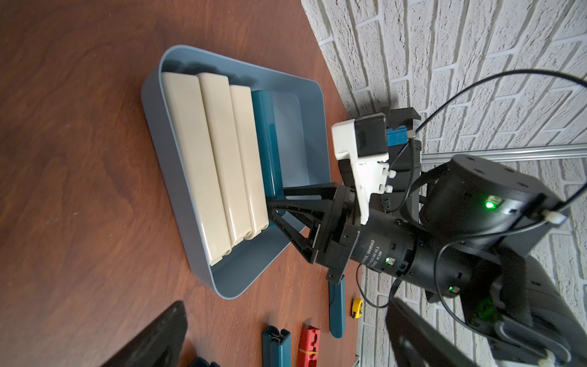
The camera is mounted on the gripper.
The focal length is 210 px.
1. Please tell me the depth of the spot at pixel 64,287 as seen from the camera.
5 in.
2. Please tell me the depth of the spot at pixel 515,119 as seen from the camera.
23 in.
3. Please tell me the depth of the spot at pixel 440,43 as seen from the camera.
17 in.
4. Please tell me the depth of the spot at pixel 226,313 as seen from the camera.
9 in.
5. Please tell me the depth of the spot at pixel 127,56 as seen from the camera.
6 in.
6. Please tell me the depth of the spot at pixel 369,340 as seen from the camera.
30 in.
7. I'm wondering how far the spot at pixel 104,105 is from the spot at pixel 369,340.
38 in.
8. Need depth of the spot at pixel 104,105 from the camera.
5 in.
